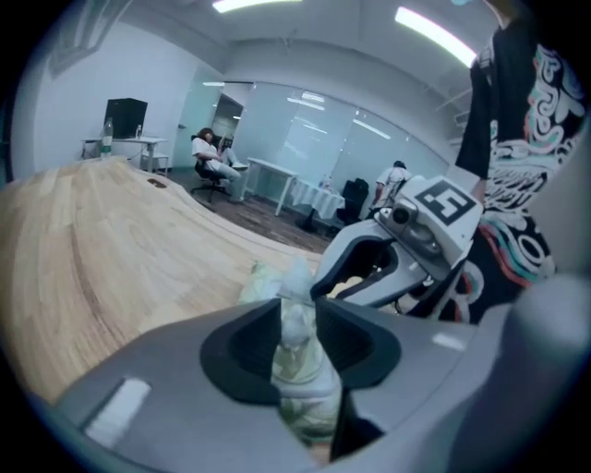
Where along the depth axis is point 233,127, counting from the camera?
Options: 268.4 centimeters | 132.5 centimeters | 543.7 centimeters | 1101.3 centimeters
268.4 centimeters
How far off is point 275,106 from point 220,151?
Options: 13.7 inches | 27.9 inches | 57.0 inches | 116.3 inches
57.0 inches
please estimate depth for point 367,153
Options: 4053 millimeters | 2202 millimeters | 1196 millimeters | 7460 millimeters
2202 millimeters
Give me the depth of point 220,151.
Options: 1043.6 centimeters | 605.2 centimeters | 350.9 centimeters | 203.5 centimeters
203.5 centimeters
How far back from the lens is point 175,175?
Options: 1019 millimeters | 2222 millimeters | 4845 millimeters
2222 millimeters
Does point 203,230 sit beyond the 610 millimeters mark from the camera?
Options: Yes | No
No
